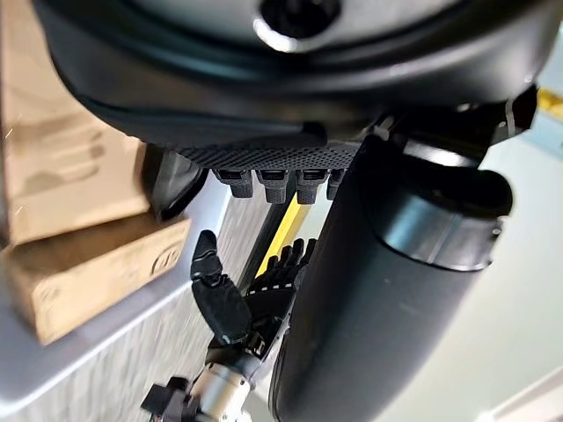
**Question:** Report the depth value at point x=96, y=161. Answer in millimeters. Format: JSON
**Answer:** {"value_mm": 363}

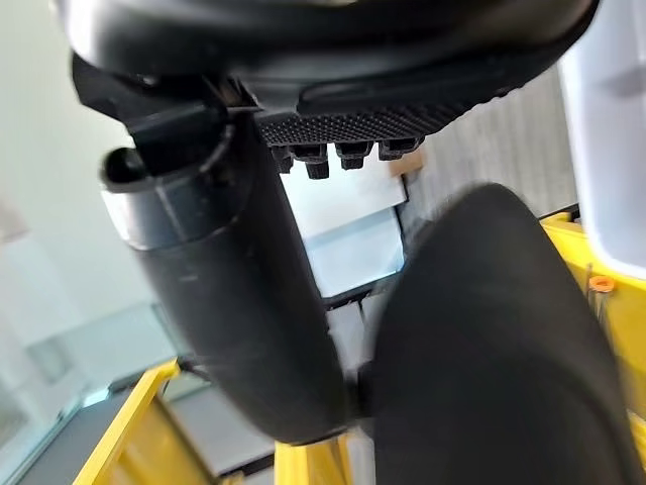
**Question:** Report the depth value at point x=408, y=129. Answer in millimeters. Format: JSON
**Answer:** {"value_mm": 69}

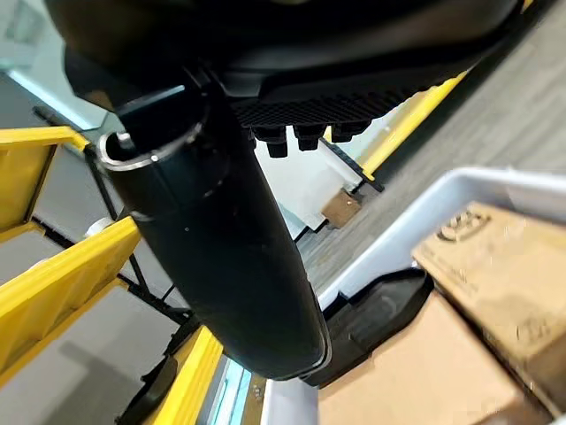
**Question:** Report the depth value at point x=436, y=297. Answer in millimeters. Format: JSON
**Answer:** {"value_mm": 404}

